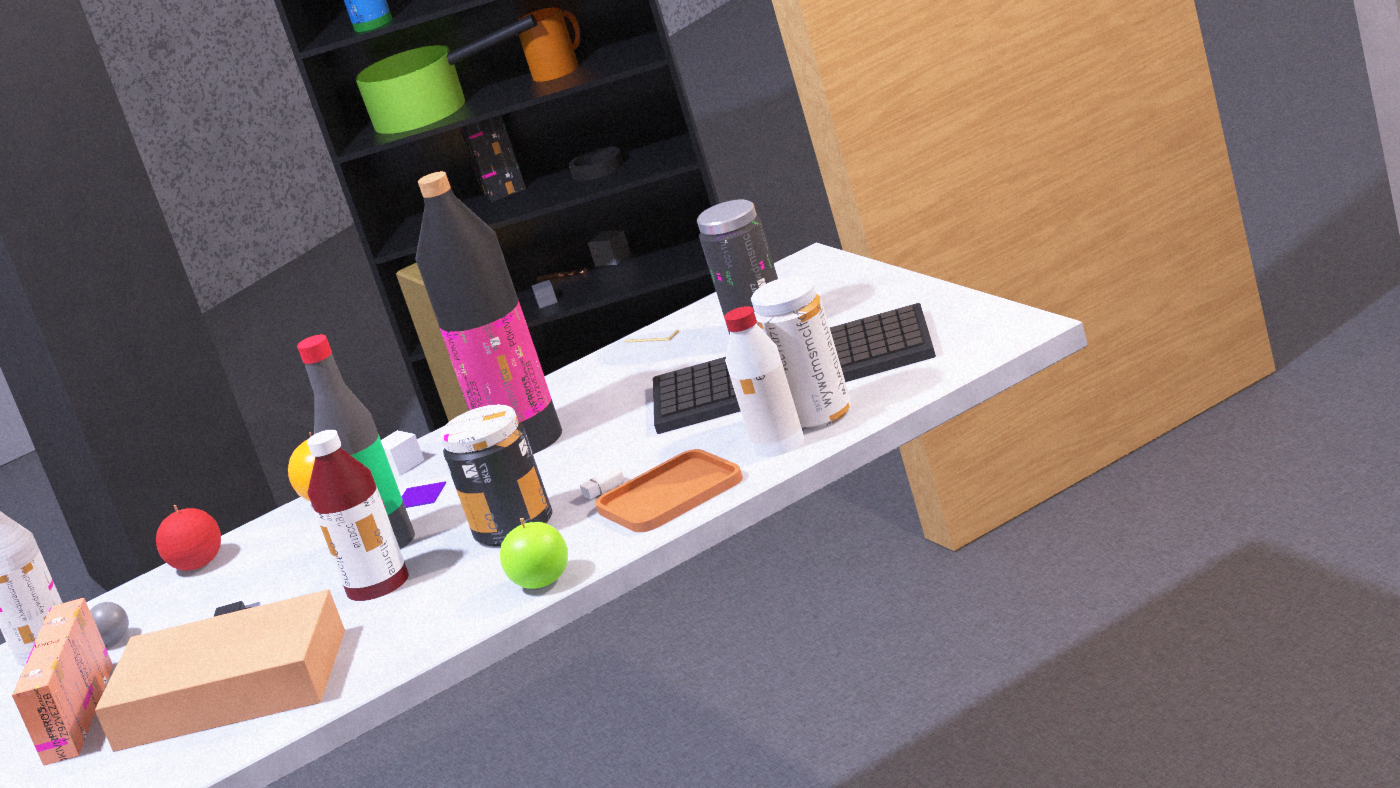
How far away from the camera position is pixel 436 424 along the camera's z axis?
15.473 feet

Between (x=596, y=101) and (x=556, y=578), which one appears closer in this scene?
(x=556, y=578)

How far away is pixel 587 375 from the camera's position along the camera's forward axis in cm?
296.2

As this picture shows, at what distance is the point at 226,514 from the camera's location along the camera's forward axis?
426.2 centimetres

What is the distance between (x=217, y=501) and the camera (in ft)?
13.94

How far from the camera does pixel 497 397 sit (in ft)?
9.09

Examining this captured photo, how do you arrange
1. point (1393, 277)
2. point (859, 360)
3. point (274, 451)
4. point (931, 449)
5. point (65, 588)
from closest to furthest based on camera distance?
point (859, 360)
point (931, 449)
point (1393, 277)
point (65, 588)
point (274, 451)

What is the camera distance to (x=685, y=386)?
9.203 feet

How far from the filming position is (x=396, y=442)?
9.358ft

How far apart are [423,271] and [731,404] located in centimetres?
34.8

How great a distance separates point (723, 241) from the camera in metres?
2.84

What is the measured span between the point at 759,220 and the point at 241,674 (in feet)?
2.63

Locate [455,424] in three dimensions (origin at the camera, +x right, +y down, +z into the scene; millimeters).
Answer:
(-242, 30, 2608)

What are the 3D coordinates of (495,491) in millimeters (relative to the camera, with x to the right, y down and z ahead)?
(-200, 95, 2580)

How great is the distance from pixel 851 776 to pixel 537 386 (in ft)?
2.73

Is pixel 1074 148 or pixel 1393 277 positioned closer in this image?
pixel 1074 148

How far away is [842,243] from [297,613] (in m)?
1.40
